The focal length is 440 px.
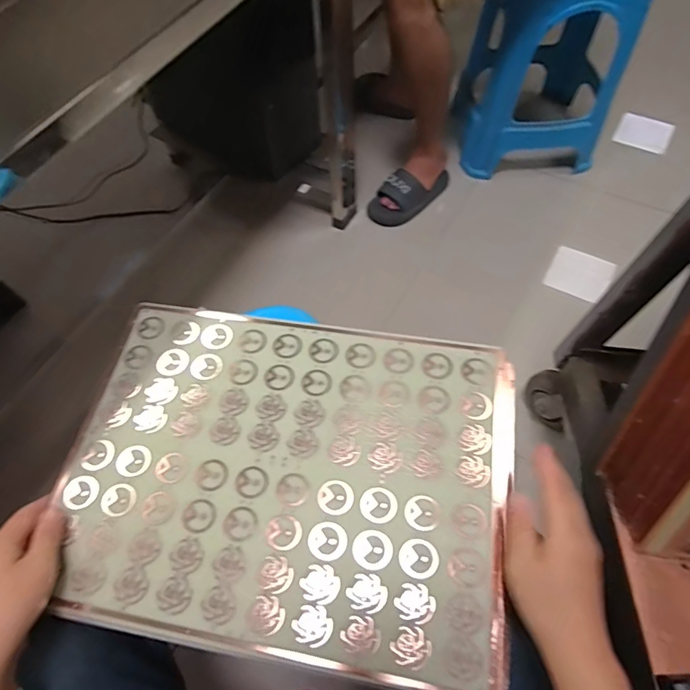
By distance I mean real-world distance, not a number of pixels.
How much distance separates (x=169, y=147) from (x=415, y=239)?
30.37 inches

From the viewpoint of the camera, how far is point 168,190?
1.36 m

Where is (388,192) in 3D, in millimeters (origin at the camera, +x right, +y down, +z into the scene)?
(108, -393, 1195)

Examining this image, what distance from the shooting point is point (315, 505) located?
1.255 ft

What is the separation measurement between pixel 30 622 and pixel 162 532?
10.9cm

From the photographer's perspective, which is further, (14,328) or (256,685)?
(14,328)

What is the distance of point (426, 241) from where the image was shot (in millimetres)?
1202

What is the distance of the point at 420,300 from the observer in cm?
111.6

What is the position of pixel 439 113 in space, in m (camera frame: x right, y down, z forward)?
(0.212, -0.523, 1.066)

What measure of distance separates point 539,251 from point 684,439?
746 millimetres

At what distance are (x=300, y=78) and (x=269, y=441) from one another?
0.87 meters

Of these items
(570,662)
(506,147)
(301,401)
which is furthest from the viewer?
(506,147)

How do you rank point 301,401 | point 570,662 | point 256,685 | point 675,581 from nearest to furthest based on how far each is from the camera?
point 570,662 → point 301,401 → point 675,581 → point 256,685

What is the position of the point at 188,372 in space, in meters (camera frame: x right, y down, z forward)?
(-0.165, 0.030, 0.455)

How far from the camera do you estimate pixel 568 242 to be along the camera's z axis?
111.9 cm

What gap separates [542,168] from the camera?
4.258ft

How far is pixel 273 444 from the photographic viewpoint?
1.361ft

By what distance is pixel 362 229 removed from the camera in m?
1.22

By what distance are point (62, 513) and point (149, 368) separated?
0.16m

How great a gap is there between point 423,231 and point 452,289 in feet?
0.64

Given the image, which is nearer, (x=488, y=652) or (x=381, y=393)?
(x=488, y=652)

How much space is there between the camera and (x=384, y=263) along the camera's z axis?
117.7cm
